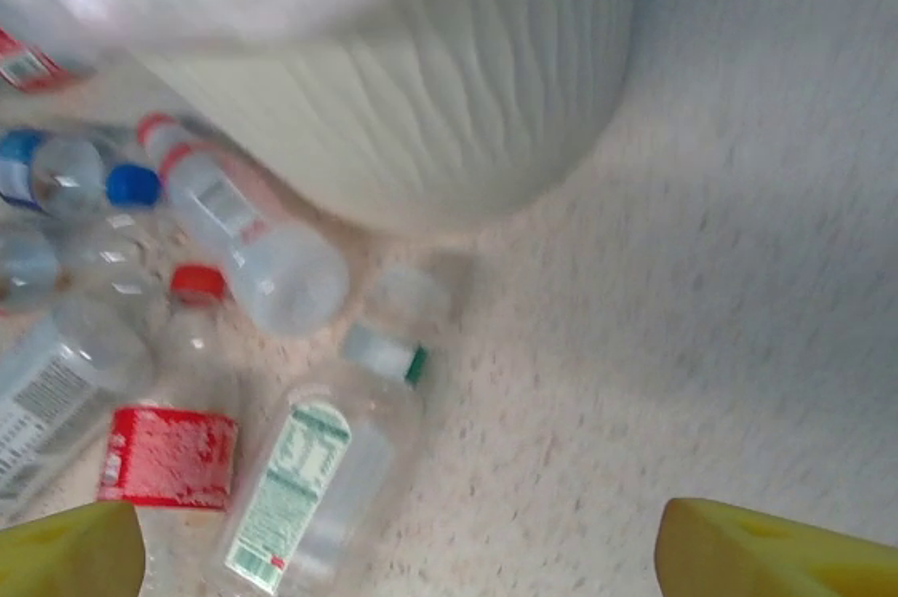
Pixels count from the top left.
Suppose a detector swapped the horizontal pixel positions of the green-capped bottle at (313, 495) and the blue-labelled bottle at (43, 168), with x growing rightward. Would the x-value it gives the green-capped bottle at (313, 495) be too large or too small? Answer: Too small.
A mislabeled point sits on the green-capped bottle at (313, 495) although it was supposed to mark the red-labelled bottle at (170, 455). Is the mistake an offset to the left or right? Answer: Right.
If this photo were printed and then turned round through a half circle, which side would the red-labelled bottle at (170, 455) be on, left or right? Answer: Right.
